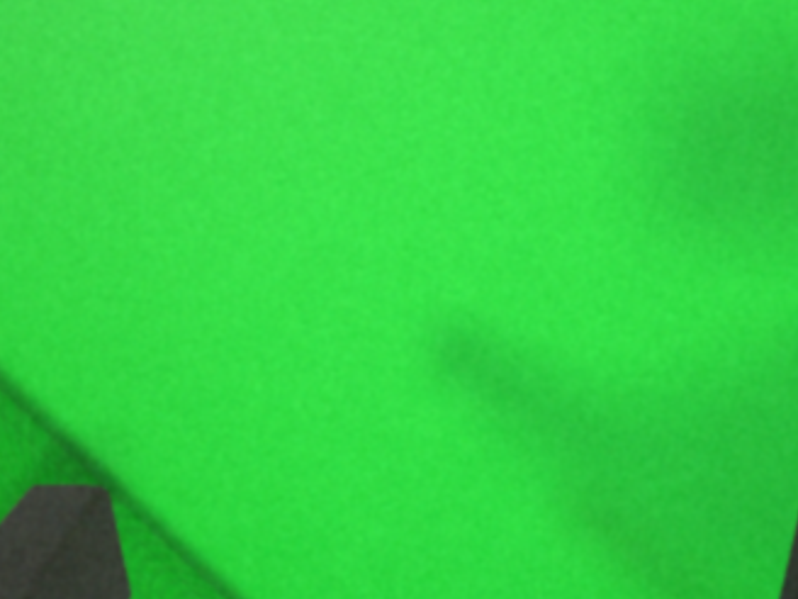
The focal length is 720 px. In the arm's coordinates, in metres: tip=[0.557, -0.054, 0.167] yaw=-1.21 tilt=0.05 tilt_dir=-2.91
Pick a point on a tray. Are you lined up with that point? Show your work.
Tray: pixel (480, 188)
Spot straight below the gripper: (459, 242)
Error right in the image ~ 0.003 m
Error up in the image ~ 0.012 m
Image right, in the arm's axes = (cos(yaw), sin(yaw)) = (cos(-1.21), sin(-1.21)) = (0.353, -0.936)
Image up, in the arm's axes = (-sin(yaw), cos(yaw)) = (0.936, 0.353)
Move = error right * image right + error up * image up = 0.003 * (0.353, -0.936) + 0.012 * (0.936, 0.353) = (0.012, 0.001) m
Goal = tip + move = (0.557, -0.054) + (0.012, 0.001) = (0.569, -0.053) m
Distance to move = sqrt(0.012**2 + 0.001**2) = 0.012 m
Lined up (within 0.02 m)? 0.012 < 0.02, so yes
